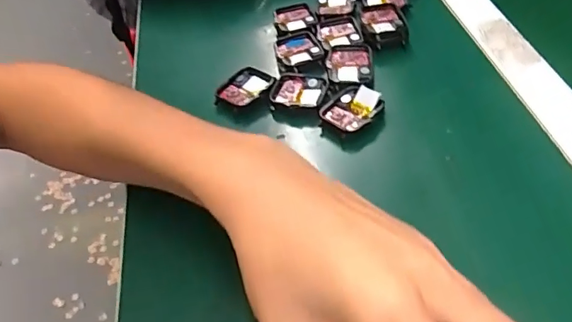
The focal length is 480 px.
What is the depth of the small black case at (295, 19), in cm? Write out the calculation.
Edge pixels: (273, 24), (315, 16)
True size ≈ 3.9 cm
Size in the image = √((315 − 273)² + (24 − 16)²) = 43 px
Distance = focal length × true size ÷ size in the image = 480 × 3.9 ÷ 43 = 43.5 cm
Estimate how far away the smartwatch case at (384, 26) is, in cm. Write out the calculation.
Edge pixels: (361, 26), (407, 26)
True size ≈ 4.1 cm
Size in the image = 407 − 361 = 46 px
Distance = focal length × true size ÷ size in the image = 480 × 4.1 ÷ 46 = 42.8 cm
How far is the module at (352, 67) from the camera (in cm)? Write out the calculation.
Edge pixels: (325, 64), (372, 64)
True size ≈ 3.9 cm
Size in the image = 372 − 325 = 47 px
Distance = focal length × true size ÷ size in the image = 480 × 3.9 ÷ 47 = 39.8 cm
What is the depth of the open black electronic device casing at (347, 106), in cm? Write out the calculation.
Edge pixels: (329, 125), (379, 91)
True size ≈ 4.5 cm
Size in the image = √((379 − 329)² + (125 − 91)²) = 60 px
Distance = focal length × true size ÷ size in the image = 480 × 4.5 ÷ 60 = 36.0 cm
